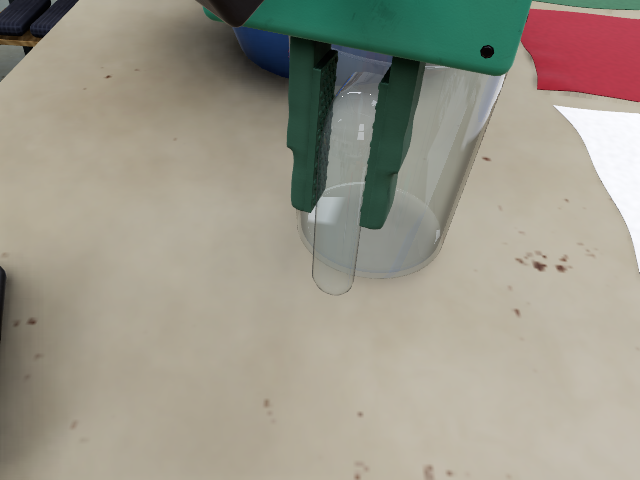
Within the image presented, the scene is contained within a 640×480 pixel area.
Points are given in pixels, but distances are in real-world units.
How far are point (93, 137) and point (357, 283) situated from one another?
0.261 m

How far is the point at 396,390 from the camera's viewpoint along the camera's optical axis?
0.303m

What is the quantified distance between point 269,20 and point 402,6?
4.7 centimetres

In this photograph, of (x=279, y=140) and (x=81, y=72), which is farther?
(x=81, y=72)

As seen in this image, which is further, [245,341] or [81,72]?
[81,72]

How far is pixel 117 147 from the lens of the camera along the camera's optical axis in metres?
0.456

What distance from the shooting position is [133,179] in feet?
1.397

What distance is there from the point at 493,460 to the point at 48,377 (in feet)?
0.762

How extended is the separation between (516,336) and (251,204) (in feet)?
0.664

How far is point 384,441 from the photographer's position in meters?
0.281

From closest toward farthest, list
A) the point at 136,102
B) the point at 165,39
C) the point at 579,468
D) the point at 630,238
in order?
the point at 579,468
the point at 630,238
the point at 136,102
the point at 165,39

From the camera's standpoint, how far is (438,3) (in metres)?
0.175

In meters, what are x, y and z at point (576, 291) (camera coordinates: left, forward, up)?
(-0.167, 0.366, -0.034)

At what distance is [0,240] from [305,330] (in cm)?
21.2

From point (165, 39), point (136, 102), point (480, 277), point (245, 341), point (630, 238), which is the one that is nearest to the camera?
point (245, 341)

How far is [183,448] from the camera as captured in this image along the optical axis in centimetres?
27.2

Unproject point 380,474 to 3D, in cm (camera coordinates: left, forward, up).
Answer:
(-2.9, 26.8, -11.2)

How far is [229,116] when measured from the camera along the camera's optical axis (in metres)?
0.502

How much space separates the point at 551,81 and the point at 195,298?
0.446 meters

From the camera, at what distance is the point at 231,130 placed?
19.08 inches

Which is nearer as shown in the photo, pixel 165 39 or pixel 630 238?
pixel 630 238

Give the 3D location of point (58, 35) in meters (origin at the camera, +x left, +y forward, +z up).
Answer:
(0.281, 0.604, 0.220)

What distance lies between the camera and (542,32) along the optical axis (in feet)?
2.260
